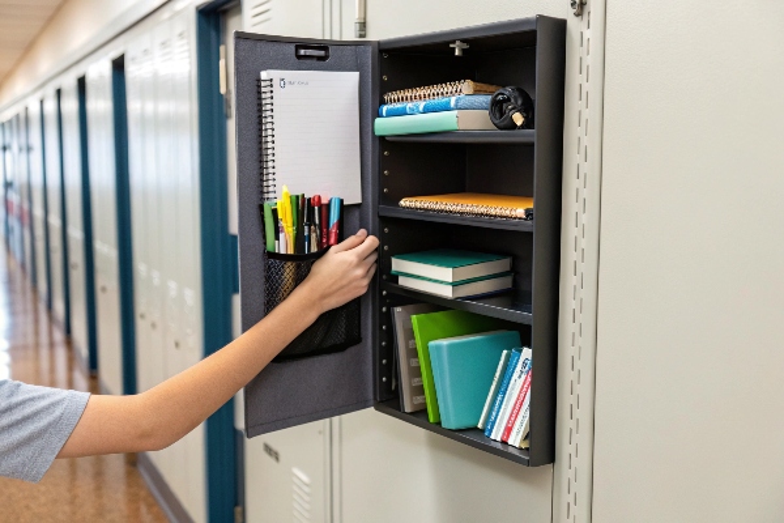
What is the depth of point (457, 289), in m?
1.622
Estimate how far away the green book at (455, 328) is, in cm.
165.4
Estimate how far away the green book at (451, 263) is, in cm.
163.8
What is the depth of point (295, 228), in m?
1.577
